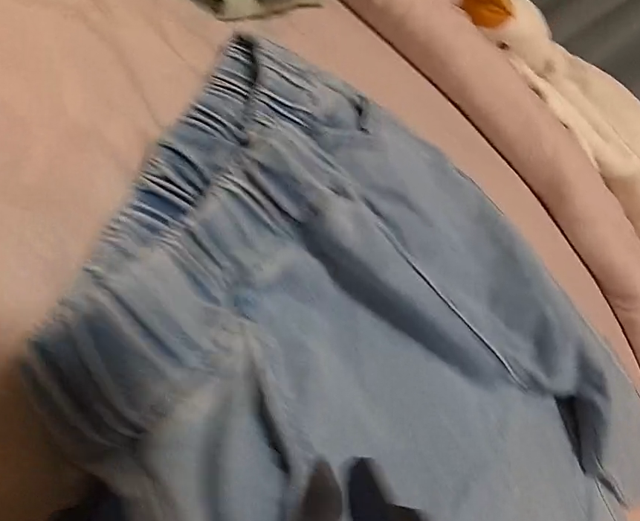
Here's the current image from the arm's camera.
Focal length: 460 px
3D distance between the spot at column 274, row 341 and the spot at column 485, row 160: 0.384 m
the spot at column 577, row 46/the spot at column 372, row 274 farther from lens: the spot at column 577, row 46
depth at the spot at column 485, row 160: 0.457 m
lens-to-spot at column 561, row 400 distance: 0.268 m
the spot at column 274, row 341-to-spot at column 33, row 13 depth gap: 0.034 m
